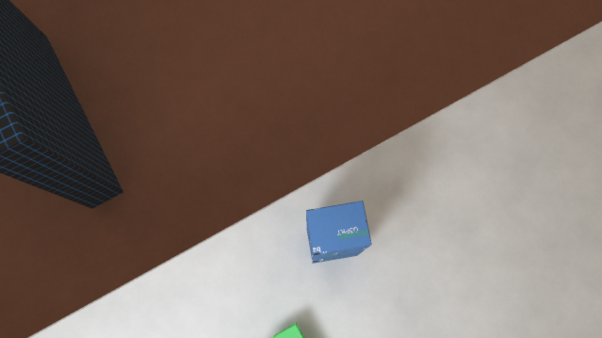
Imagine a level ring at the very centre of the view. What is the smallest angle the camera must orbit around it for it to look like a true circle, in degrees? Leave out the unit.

15

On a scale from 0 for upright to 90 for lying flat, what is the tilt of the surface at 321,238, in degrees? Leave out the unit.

90

